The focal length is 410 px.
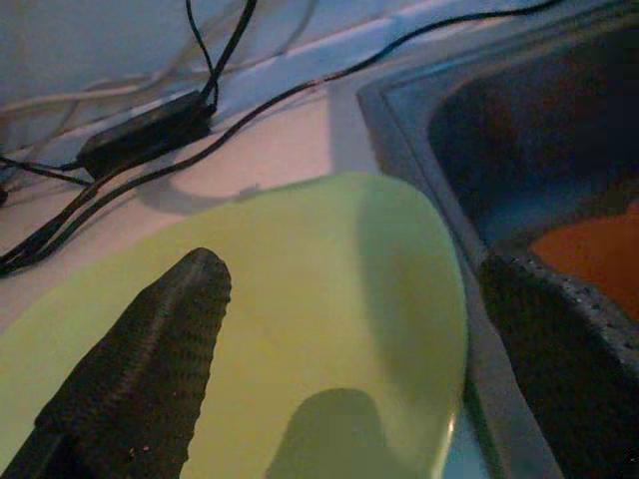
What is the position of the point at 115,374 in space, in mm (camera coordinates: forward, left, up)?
(60, 30, -19)

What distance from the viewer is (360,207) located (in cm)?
20.6

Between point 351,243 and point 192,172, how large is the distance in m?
0.21

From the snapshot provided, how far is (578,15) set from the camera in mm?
337

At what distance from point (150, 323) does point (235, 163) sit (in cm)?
27.9

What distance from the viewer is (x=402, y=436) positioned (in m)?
0.12

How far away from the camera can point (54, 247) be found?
0.32 metres

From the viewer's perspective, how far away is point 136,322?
70mm

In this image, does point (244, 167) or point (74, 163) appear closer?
point (244, 167)

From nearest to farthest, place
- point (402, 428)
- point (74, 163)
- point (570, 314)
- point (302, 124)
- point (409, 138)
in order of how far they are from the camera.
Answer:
point (570, 314) → point (402, 428) → point (409, 138) → point (302, 124) → point (74, 163)

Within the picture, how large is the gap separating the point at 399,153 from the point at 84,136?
0.35 meters

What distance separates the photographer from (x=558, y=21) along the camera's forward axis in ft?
1.12

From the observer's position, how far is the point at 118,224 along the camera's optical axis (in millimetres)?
322

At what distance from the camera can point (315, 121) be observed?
346 millimetres

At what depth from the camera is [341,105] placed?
35.2 centimetres

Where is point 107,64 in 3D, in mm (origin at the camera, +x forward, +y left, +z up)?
(390, 206, 176)

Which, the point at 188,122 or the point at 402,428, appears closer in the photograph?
the point at 402,428

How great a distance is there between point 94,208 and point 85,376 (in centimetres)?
31.7

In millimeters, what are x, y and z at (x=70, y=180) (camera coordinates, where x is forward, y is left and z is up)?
(413, 255, 67)

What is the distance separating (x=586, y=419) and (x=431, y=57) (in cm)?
36.8

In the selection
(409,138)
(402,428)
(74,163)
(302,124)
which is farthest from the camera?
(74,163)

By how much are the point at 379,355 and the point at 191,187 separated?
0.24 metres

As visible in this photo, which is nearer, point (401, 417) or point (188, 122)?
point (401, 417)
